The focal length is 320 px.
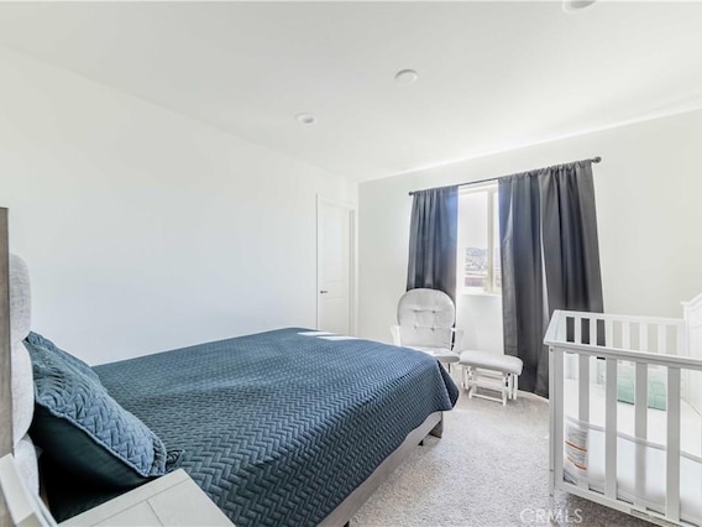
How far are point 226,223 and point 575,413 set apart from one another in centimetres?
292

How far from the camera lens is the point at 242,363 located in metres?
2.04

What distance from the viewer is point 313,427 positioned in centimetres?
128

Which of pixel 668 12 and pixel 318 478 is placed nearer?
pixel 318 478

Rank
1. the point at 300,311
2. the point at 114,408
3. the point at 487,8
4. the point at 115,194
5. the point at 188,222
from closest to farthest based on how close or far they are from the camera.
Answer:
the point at 114,408, the point at 487,8, the point at 115,194, the point at 188,222, the point at 300,311

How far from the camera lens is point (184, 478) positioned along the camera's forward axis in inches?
30.2

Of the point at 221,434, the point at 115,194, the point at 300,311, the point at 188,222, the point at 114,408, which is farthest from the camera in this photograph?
the point at 300,311

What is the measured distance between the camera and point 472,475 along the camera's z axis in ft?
6.53

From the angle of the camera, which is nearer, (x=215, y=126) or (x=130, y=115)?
(x=130, y=115)

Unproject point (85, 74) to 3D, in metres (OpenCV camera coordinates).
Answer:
(-1.76, -1.25, 2.06)

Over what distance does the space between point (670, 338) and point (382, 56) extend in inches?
119

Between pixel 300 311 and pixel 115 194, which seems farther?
pixel 300 311

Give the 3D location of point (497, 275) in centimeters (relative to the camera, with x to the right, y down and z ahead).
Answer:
(165, 13, 363)

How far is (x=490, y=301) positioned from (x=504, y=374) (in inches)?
34.9

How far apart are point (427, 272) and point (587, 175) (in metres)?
1.83

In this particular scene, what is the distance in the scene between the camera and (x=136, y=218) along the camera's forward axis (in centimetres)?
235

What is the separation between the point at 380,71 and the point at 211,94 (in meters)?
1.25

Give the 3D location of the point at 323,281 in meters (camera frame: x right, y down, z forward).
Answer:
(-0.37, 0.24, 4.21)

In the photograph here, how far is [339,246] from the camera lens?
456 cm

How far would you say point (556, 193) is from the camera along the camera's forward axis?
3070 mm

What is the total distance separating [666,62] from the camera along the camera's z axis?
202cm

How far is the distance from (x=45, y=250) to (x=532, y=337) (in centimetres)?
400

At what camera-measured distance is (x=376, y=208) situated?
15.0 ft
